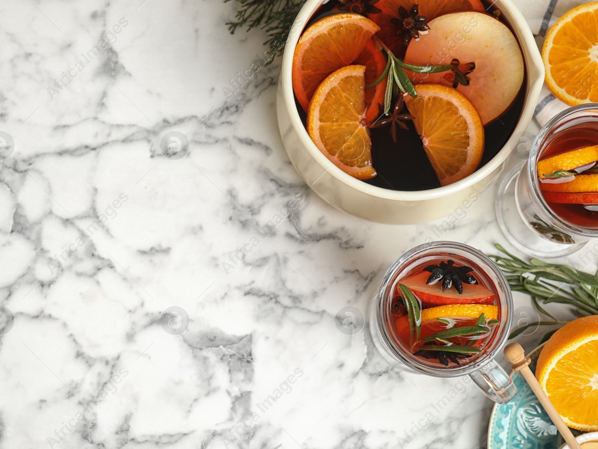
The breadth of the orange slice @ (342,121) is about 3.5 cm.
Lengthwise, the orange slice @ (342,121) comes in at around 6.3 cm.
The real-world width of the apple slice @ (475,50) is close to 6.5 cm.
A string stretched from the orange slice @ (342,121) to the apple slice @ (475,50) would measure 8.9 cm.
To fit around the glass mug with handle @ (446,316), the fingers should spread 11.3 cm.
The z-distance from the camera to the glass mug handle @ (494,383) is 45.9 cm.
